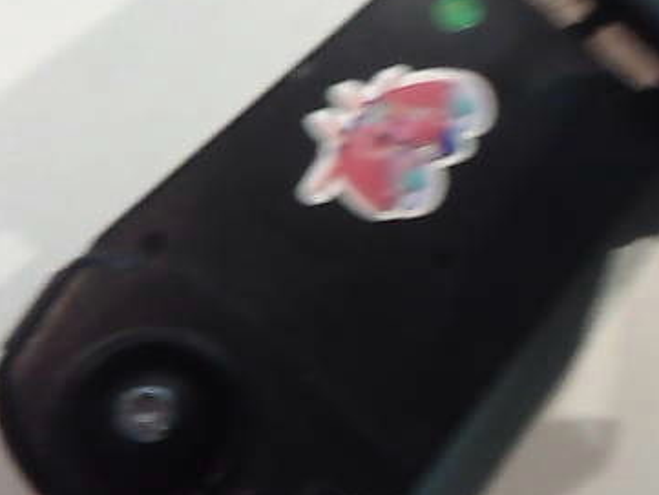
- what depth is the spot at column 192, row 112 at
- 0.203 m
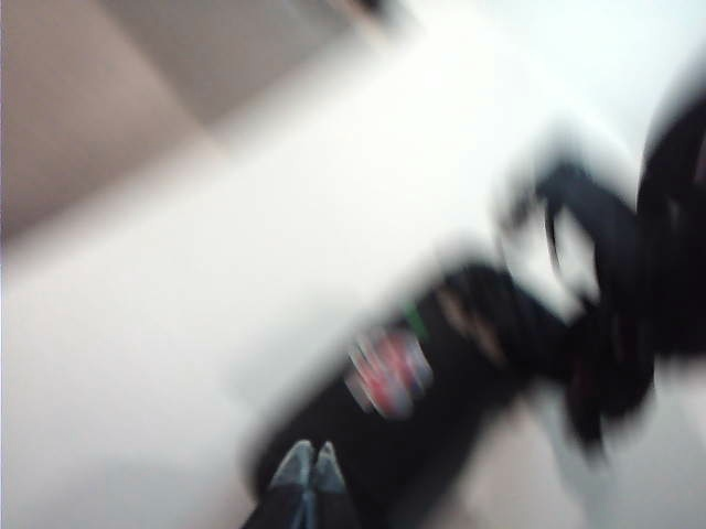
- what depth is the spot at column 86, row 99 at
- 1.001 m
